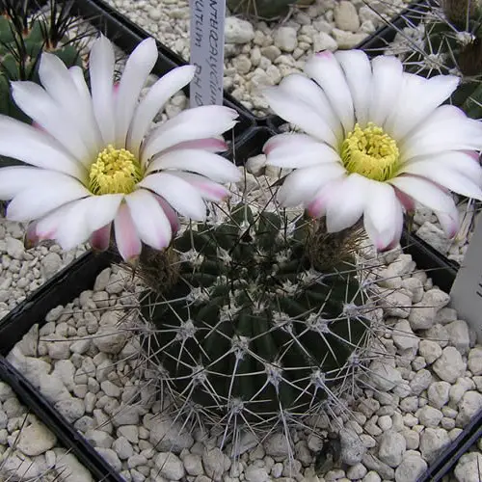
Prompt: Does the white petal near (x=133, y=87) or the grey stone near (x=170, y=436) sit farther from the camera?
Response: The grey stone.

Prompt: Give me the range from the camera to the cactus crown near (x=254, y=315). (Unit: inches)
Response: 13.7 in.

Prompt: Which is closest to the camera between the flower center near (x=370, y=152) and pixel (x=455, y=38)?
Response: The flower center near (x=370, y=152).

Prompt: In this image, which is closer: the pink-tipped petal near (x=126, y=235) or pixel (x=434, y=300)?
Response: The pink-tipped petal near (x=126, y=235).

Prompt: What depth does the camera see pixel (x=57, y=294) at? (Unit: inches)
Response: 17.2 in.

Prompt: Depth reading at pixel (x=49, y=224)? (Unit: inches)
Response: 11.6 in.

